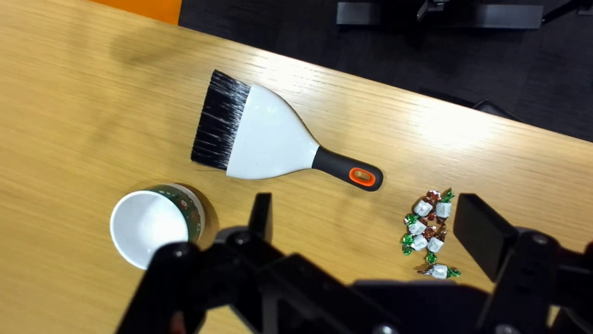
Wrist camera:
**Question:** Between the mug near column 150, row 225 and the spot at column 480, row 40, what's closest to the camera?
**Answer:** mug near column 150, row 225

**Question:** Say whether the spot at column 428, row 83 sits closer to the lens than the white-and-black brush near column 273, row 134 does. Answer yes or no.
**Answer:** no

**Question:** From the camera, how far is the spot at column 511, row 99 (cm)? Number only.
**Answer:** 118

